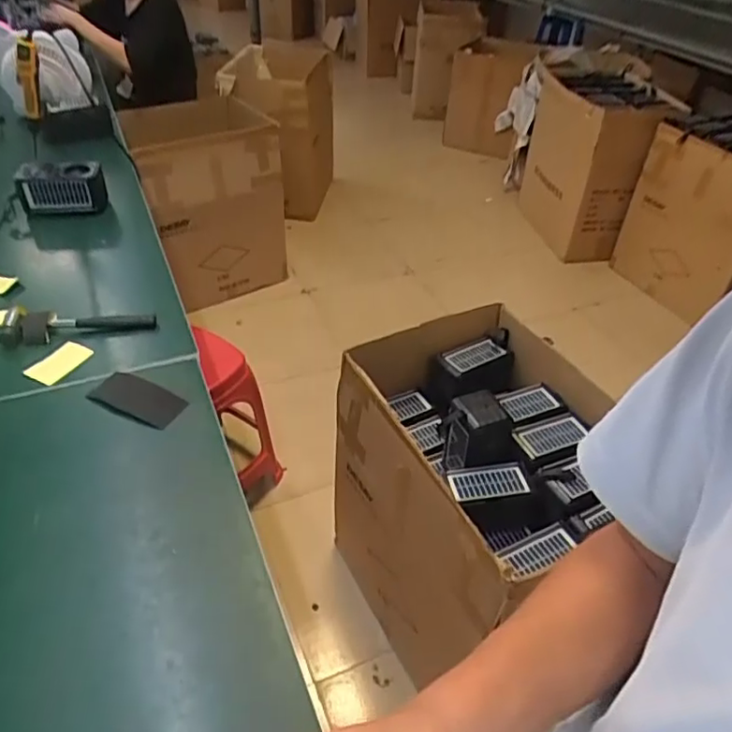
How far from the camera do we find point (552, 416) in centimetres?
120.0

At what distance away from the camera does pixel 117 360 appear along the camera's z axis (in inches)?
44.01

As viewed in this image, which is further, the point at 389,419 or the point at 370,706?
the point at 370,706

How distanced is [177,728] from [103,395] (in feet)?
1.715

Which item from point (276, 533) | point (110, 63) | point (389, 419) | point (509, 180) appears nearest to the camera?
point (389, 419)

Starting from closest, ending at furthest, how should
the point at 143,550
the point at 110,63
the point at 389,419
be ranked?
1. the point at 143,550
2. the point at 389,419
3. the point at 110,63

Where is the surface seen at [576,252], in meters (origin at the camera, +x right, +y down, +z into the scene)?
(0.859, -0.465, 2.484)

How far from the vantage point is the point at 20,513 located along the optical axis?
0.780 m

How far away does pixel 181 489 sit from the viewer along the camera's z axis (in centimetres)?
84.0

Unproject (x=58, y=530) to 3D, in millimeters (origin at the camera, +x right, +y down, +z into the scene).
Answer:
(-391, 209, 774)

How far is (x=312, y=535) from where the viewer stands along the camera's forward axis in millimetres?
1625

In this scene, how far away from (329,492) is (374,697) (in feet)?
1.745

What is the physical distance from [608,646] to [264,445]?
1399 mm

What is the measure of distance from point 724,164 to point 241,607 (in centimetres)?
208.9

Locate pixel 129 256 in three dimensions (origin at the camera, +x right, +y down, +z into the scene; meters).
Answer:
(-0.529, -0.244, 1.360)

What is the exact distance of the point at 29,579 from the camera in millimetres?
719

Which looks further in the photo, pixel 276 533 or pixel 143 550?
pixel 276 533

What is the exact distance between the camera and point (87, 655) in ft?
2.149

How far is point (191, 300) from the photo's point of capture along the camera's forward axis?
236.5cm

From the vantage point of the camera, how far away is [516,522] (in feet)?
3.562

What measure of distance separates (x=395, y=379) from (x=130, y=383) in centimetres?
58.7

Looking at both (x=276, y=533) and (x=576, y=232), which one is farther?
(x=576, y=232)

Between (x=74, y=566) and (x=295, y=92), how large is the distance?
2412 mm
